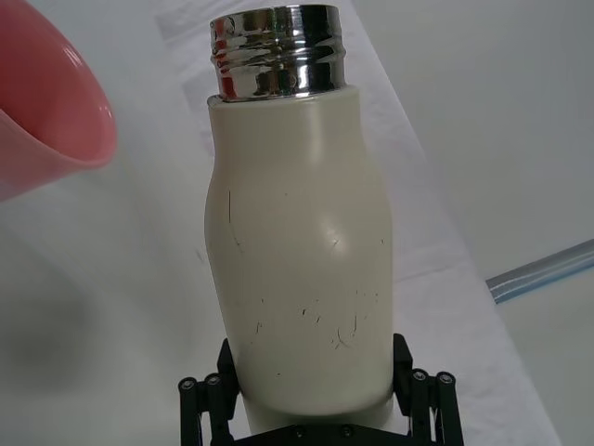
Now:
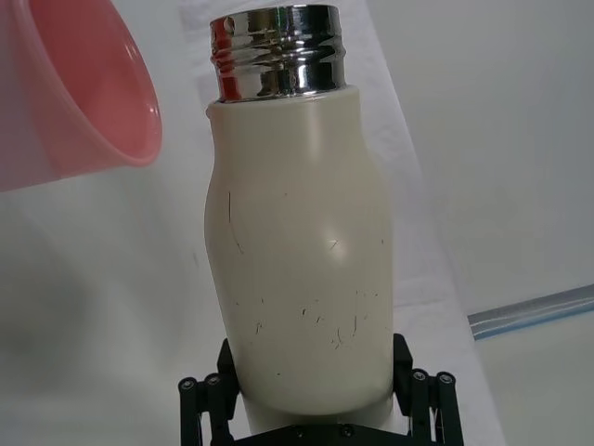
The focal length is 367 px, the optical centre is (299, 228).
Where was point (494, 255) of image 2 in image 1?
[506, 214]
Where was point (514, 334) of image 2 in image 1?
[538, 292]
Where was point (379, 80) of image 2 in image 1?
[362, 54]
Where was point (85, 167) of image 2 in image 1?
[38, 175]
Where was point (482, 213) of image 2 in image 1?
[488, 173]
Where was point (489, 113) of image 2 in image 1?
[483, 70]
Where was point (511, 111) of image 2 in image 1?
[506, 65]
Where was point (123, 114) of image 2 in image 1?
[78, 121]
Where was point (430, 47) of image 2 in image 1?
[412, 12]
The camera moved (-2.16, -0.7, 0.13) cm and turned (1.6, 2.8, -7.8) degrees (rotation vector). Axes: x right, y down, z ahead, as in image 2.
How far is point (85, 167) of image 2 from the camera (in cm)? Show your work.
In image 1: (38, 175)
Lens distortion: small
Corrected for the turn = (38, 175) rotated by (-1.6, -2.8, 7.8) degrees = (21, 146)
Disparity in x = 21 − 85 = -64 px
Pixels from centre = 21 − 299 = -278 px
Depth = (focal length × move right − pixels from centre × move ahead) / disparity = (367 × (-2.16) − (-278) × 0.13) / (-64) = (-792.72 − (-36.14)) / (-64) = -756.58 / (-64) = 11.8 cm
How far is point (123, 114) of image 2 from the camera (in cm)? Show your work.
In image 1: (78, 121)
Lens distortion: small
Corrected for the turn = (78, 121) rotated by (-1.6, -2.8, 7.8) degrees = (71, 98)
Disparity in x = 71 − 123 = -52 px
Pixels from centre = 71 − 299 = -228 px
Depth = (focal length × move right − pixels from centre × move ahead) / disparity = (367 × (-2.16) − (-228) × 0.13) / (-52) = (-792.72 − (-29.64)) / (-52) = -763.08 / (-52) = 14.7 cm
